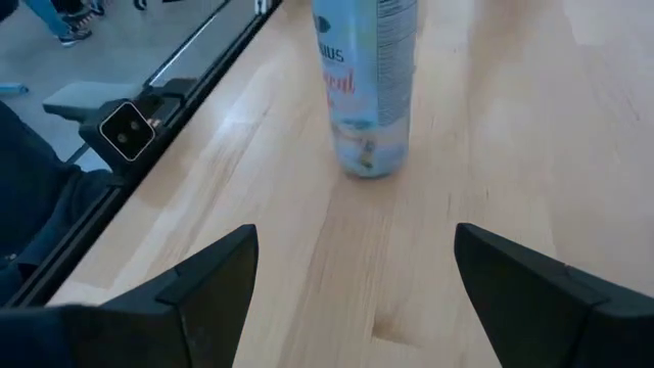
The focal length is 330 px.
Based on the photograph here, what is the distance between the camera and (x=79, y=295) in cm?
24.0

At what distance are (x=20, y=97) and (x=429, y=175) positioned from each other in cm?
323.0

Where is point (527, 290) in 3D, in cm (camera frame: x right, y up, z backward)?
(4.5, -2.4, -7.3)

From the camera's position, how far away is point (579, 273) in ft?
0.230

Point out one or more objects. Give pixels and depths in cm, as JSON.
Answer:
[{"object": "can", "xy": [365, 86], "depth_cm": 19.0}]

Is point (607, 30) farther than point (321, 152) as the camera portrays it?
Yes

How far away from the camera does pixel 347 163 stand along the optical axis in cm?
24.6

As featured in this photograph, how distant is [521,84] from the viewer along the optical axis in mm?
286

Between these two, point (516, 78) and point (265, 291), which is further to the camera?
point (516, 78)

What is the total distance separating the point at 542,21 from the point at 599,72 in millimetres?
99

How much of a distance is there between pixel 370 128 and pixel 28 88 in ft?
10.871

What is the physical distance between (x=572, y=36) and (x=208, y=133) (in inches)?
14.41

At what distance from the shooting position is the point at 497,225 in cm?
20.6

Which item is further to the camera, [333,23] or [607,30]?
[607,30]

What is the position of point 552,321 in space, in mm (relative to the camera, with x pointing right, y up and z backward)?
(46, -28, -66)

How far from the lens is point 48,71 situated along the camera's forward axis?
2657mm

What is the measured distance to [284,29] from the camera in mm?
464

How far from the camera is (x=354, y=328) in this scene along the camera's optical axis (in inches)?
7.27
